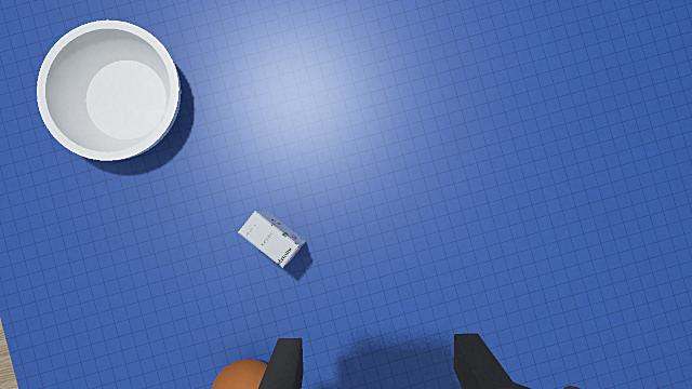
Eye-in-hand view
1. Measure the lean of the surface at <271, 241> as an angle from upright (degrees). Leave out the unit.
90
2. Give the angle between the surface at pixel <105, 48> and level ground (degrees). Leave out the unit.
63
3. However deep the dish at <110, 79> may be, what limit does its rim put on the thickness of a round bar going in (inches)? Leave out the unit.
3
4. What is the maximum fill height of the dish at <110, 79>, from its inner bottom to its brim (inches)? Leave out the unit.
1
